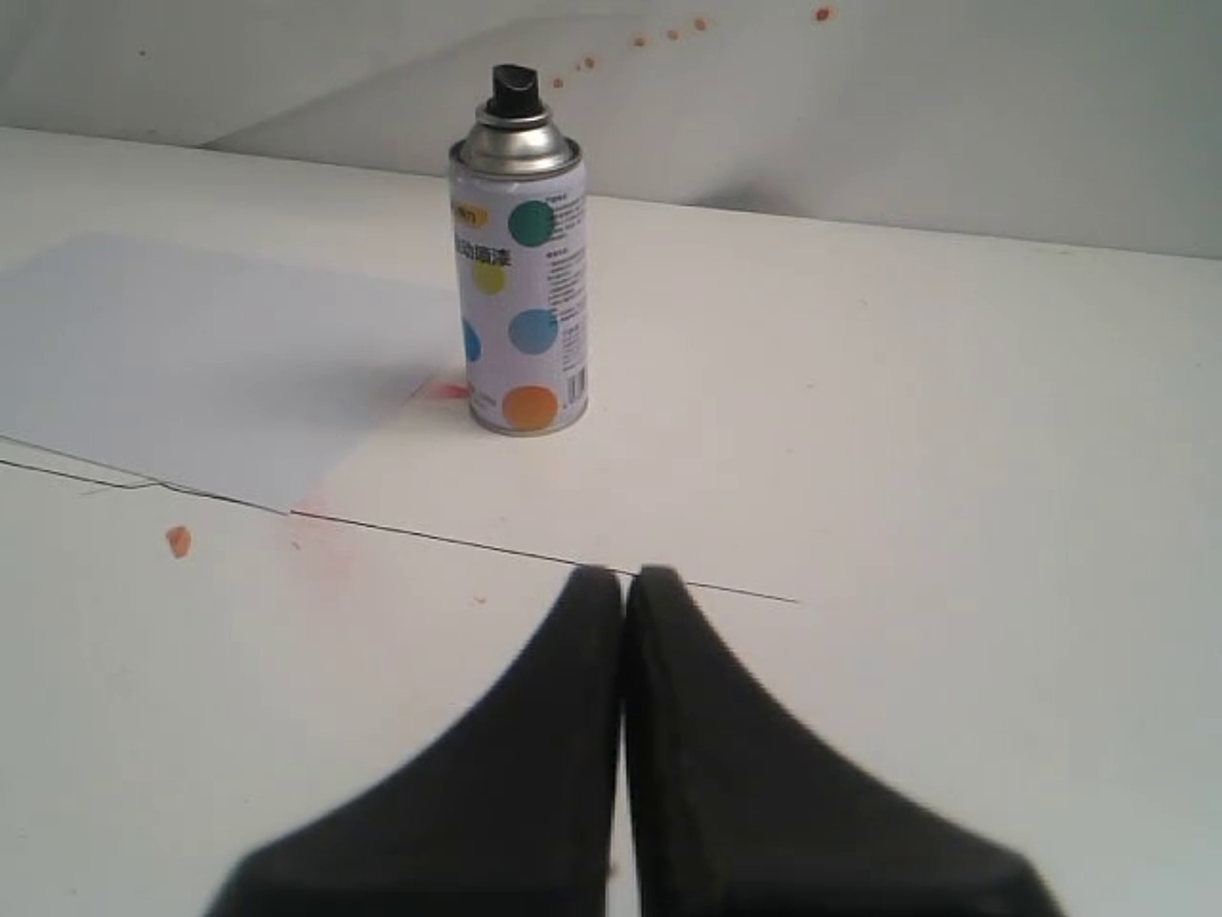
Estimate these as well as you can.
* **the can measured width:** 5.8cm.
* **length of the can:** 16.8cm.
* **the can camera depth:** 41.7cm.
